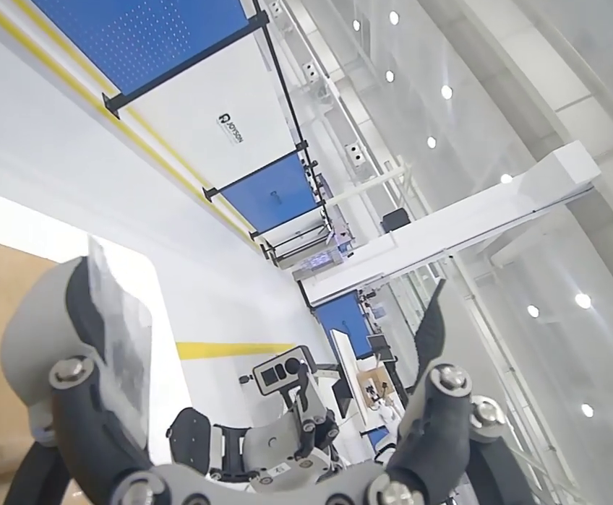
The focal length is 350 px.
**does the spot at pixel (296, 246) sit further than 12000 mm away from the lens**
No.

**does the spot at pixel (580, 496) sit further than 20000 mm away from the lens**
No.

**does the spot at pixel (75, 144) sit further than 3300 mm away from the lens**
No.

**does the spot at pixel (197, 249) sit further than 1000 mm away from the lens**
Yes.

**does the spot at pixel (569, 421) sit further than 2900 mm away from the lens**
Yes.

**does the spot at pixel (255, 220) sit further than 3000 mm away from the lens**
Yes.

